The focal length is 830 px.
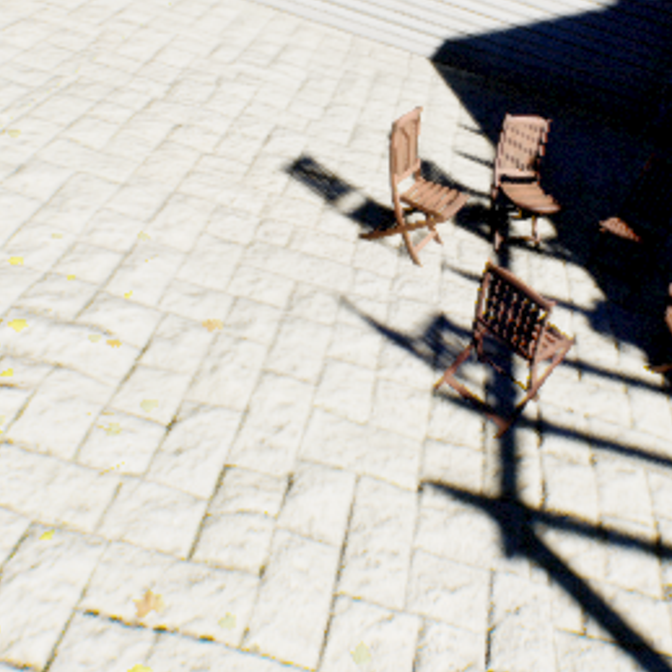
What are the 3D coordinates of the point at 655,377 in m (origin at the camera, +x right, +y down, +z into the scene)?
(2.60, 0.31, 6.68)

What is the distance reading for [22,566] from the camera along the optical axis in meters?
4.39

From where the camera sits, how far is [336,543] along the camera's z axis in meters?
4.85

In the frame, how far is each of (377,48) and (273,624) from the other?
8.54 metres

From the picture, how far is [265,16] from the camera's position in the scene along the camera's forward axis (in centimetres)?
1088

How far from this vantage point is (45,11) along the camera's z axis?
30.2 ft

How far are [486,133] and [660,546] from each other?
5.72 m

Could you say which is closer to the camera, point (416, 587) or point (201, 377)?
point (416, 587)

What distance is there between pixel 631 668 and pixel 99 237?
4450 mm

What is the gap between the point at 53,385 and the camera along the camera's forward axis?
524cm

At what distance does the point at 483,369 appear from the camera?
6.25 metres

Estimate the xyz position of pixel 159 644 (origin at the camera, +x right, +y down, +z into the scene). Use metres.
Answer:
(-0.75, 1.31, 4.26)

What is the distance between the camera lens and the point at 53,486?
4.74 metres

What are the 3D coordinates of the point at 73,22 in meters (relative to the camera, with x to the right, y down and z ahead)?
(-2.90, -3.53, 9.17)

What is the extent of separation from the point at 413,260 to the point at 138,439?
2908 mm

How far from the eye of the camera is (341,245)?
23.2 ft

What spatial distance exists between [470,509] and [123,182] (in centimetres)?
385

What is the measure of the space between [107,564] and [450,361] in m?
2.72

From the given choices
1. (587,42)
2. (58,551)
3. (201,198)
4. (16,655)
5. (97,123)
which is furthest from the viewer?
(587,42)

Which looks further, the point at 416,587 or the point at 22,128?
the point at 22,128

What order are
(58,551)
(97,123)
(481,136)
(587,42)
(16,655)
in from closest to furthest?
1. (16,655)
2. (58,551)
3. (97,123)
4. (481,136)
5. (587,42)

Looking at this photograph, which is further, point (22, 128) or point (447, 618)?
point (22, 128)

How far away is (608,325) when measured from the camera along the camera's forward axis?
7096mm
